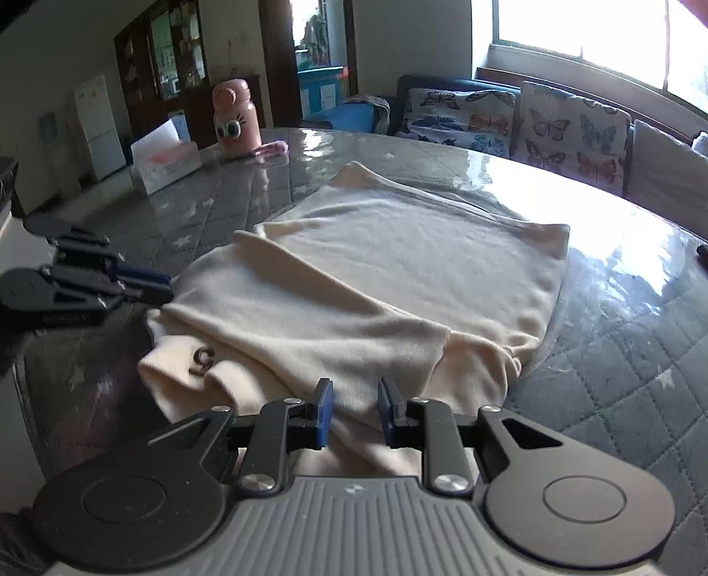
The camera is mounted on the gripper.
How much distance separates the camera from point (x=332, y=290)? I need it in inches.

9.3 inches

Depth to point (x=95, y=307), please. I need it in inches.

6.5 inches

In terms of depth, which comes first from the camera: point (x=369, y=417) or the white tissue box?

Point (x=369, y=417)

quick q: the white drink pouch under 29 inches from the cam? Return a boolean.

Not in this picture

